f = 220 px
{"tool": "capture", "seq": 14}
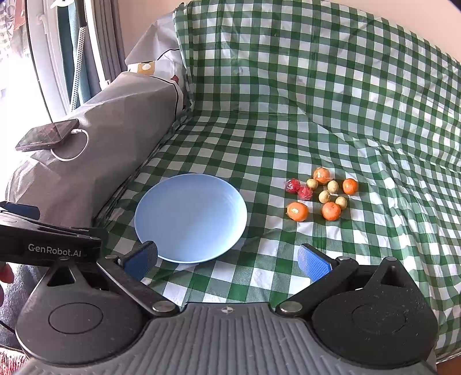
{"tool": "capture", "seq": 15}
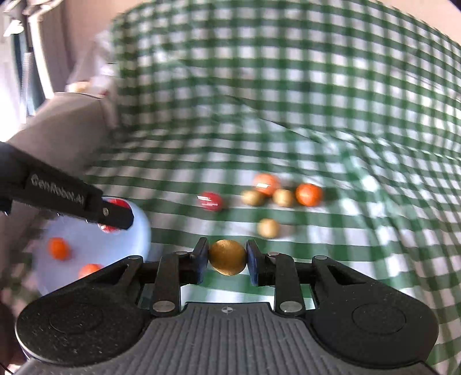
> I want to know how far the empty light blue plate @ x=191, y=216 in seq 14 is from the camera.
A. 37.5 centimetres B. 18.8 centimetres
A.
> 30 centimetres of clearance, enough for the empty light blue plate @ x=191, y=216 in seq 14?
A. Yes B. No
A.
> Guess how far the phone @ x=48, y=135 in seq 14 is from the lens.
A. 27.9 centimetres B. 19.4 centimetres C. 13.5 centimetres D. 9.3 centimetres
A.
